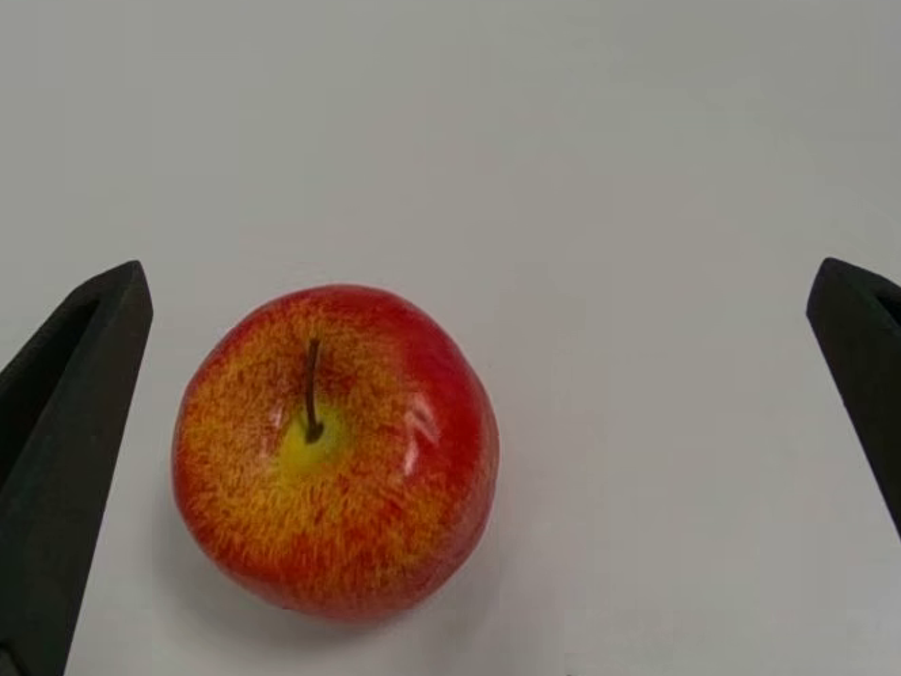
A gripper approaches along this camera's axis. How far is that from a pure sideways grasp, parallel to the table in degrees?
61
